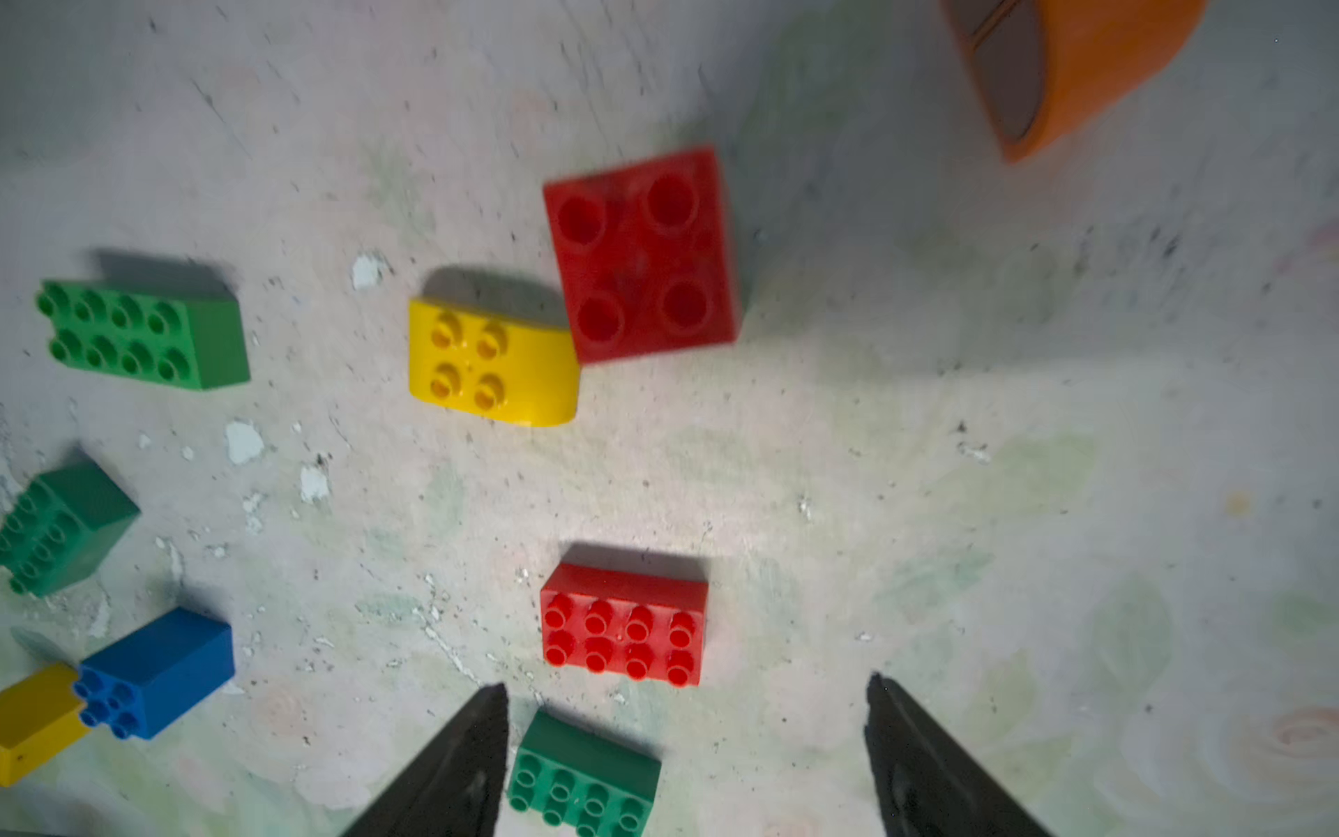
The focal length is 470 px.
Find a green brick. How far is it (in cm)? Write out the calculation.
Position in the image: (169, 341)
Edges: (138, 379), (147, 294)
Size in pixels = √((147 - 138)² + (379 - 294)²) = 85 px
True size ≈ 3.0 cm
Depth = focal length × true size / size in pixels = 470 × 3.0 / 85 = 16.6 cm
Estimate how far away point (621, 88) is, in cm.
14.9
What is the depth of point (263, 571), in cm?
22.9
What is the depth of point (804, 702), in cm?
20.0
